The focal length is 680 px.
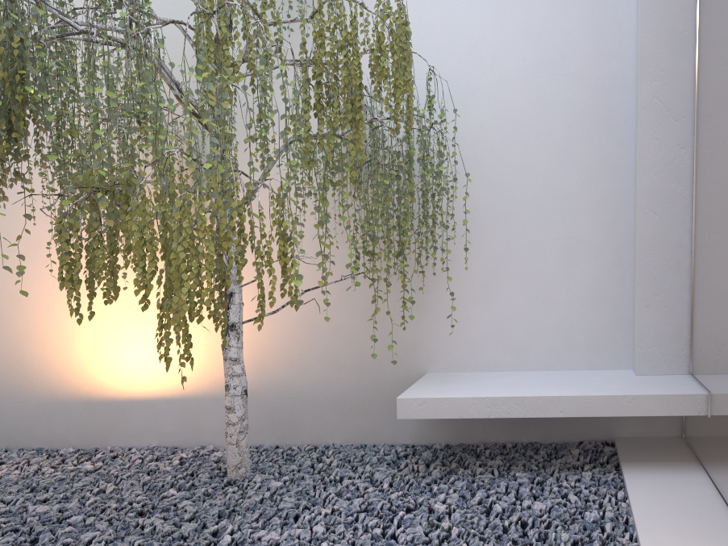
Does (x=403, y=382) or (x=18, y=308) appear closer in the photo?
(x=403, y=382)

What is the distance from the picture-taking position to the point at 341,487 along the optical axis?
3.23 metres

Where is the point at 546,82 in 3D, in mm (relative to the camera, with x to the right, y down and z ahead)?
(944, -1035, 3637)

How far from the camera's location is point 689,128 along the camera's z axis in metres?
3.24

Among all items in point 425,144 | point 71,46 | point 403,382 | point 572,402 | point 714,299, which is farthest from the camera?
point 403,382

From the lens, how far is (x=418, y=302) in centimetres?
387

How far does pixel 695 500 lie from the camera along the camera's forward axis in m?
2.51

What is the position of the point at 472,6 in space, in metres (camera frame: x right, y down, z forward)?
(0.55, -1.43, 3.75)

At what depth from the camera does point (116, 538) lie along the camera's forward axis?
295 centimetres

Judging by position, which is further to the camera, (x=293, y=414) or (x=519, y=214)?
(x=293, y=414)

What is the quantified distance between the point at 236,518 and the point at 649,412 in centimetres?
183

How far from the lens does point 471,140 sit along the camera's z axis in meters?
3.76

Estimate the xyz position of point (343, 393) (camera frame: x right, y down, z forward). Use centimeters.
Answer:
(-11, 69, 401)

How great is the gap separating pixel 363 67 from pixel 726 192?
216cm

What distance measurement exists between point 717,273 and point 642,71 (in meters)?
1.21

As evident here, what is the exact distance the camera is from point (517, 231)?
3.70 meters

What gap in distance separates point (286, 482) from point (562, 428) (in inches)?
58.1

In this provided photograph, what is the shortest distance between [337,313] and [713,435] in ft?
7.14

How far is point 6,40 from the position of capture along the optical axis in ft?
9.41

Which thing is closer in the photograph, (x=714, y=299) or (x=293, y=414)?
(x=714, y=299)

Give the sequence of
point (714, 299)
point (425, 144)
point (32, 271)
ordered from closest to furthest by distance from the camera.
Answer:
point (714, 299)
point (425, 144)
point (32, 271)

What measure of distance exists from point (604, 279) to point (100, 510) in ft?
8.57

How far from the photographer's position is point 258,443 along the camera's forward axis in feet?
13.7
